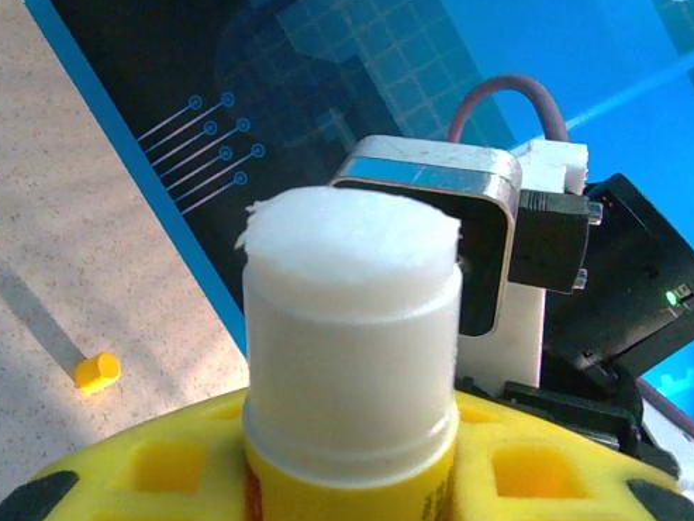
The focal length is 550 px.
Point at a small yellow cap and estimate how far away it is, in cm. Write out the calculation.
Pixel: (97, 372)
Opposite edges: (76, 383), (118, 362)
Span in the image = sqrt((118 - 76)**2 + (383 - 362)**2) = 47 px
Physical span ~ 3.5 cm
Depth = focal length * physical span / span in the image = 550 * 3.5 / 47 = 41.0 cm
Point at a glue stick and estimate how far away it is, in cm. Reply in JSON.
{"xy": [351, 273], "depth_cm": 5.3}
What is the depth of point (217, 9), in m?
0.665
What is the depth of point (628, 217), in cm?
19.2
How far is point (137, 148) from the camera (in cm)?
71.7
